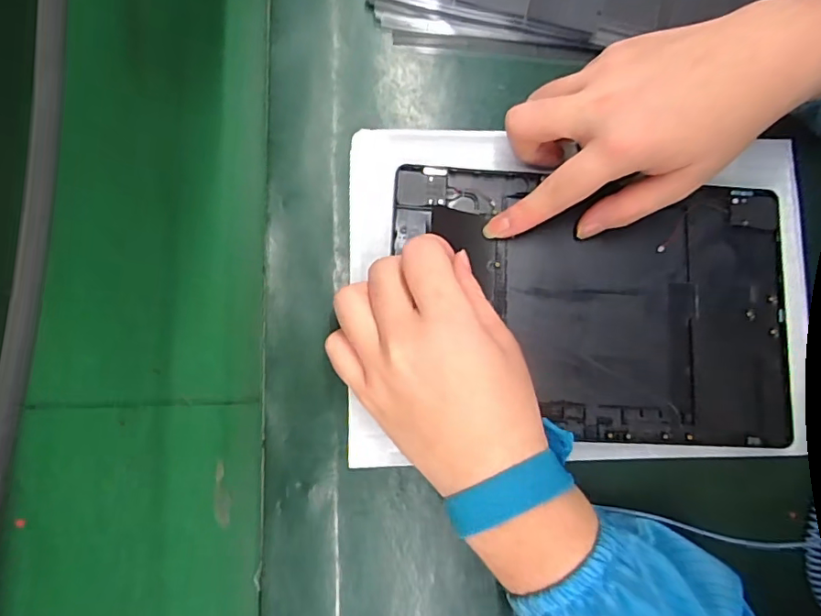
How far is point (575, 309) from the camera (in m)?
0.314
